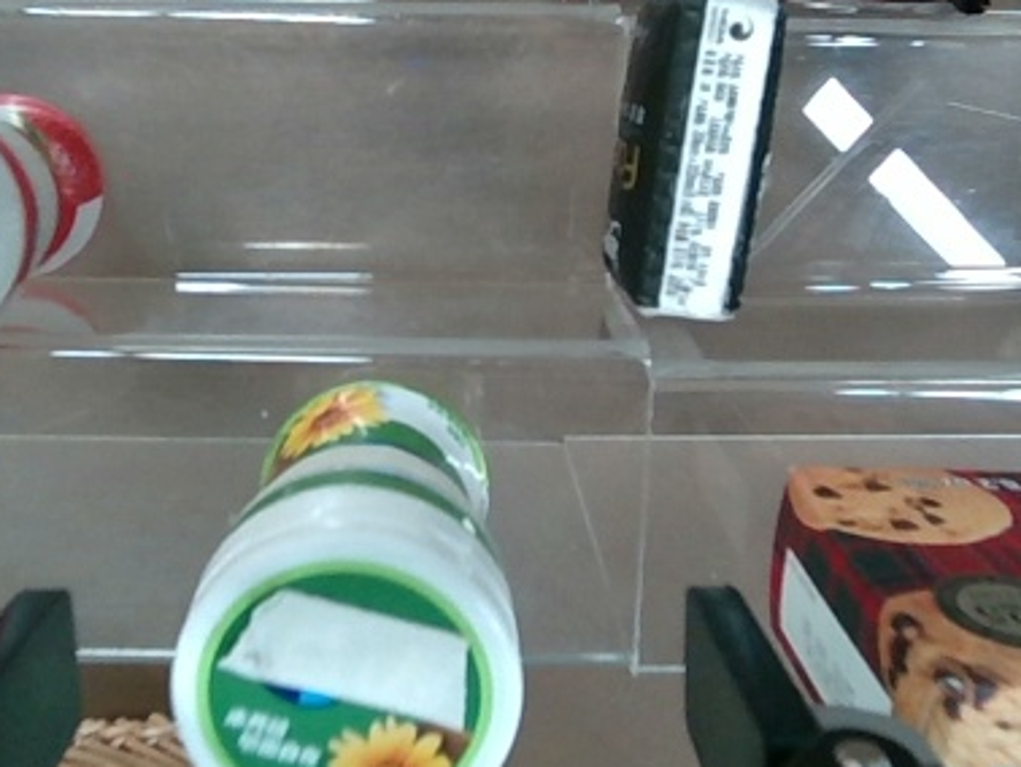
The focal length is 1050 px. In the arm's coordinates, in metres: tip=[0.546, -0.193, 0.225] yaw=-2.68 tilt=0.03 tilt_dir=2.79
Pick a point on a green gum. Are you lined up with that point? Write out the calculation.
Green gum: pixel (355, 652)
Going straight down, the gripper lands at: (385, 593)
Error right in the image ≈ -0.004 m
Error up in the image ≈ -0.009 m
Image right, in the arm's axes = (cos(yaw), sin(yaw)) = (cos(-2.68), sin(-2.68)) = (-0.895, -0.445)
Image up, in the arm's axes = (-sin(yaw), cos(yaw)) = (0.445, -0.895)
Move = error right × image right + error up × image up = -0.004 × (-0.895, -0.445) + (-0.009) × (0.445, -0.895) = (0.000, 0.010) m
New position = tip + move = (0.546, -0.193) + (0.000, 0.010) = (0.546, -0.183) m
Length of the move = √(0.000² + 0.010²) = 0.010 m
Lined up (within 0.02 m)? 0.010 < 0.02, so yes
